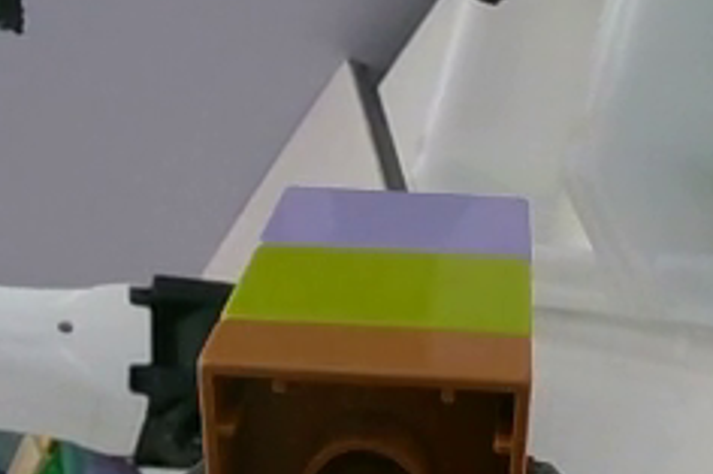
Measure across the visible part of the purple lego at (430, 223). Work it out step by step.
Actual span ≈ 3.1 cm
Endpoints: (274, 217), (530, 228)
Apparent span = √((530 - 274)² + (228 - 217)²) = 256 px
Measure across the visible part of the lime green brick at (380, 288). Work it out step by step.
Actual span ≈ 3.2 cm
Endpoints: (238, 281), (531, 297)
Apparent span = √((531 - 238)² + (297 - 281)²) = 293 px
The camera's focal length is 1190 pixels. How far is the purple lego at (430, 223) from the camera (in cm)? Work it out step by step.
Depth = focal length × actual span / apparent span = 1190 × 3.1 / 256 = 14.4 cm
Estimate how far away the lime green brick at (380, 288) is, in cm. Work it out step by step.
Depth = focal length × actual span / apparent span = 1190 × 3.2 / 293 = 13.0 cm
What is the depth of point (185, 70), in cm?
78.2
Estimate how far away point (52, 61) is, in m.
0.757
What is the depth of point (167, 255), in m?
0.898
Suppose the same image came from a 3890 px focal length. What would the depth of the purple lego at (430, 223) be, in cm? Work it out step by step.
Depth = focal length × actual span / apparent span = 3890 × 3.1 / 256 = 47.1 cm
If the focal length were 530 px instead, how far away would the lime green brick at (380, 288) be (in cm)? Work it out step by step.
Depth = focal length × actual span / apparent span = 530 × 3.2 / 293 = 5.8 cm
